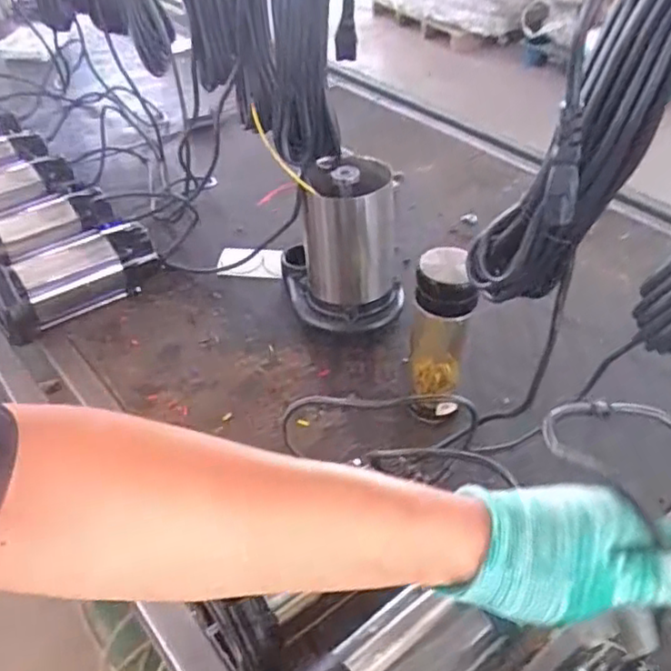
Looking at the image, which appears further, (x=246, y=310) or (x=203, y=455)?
(x=246, y=310)

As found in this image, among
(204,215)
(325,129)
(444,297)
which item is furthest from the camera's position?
(204,215)

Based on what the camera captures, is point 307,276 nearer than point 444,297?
No

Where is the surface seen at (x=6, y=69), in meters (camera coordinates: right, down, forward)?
(-0.767, -0.620, 1.505)

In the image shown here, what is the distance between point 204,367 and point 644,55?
0.624m

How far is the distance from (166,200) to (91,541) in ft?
2.627

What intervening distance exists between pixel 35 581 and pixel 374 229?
0.576 meters

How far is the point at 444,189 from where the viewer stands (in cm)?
120.3

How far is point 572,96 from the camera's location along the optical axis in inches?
13.31

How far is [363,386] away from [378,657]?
0.347 m

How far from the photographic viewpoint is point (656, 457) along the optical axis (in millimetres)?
725

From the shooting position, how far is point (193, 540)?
0.325 meters

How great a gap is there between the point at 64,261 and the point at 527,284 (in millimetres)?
649

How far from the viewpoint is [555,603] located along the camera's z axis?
12.65 inches

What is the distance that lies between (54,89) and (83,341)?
2.792 ft

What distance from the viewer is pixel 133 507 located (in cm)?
32.0

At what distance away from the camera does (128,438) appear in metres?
0.325

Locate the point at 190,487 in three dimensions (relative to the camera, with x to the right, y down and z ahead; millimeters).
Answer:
(-73, 77, 325)

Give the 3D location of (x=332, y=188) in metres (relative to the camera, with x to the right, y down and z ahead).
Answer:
(-0.004, -0.180, 0.789)

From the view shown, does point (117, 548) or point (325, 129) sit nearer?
point (117, 548)

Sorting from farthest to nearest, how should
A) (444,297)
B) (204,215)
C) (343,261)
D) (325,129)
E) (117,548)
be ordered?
(204,215) > (343,261) > (325,129) > (444,297) > (117,548)

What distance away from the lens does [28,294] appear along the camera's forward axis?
84.7 cm

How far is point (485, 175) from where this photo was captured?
1.214 metres
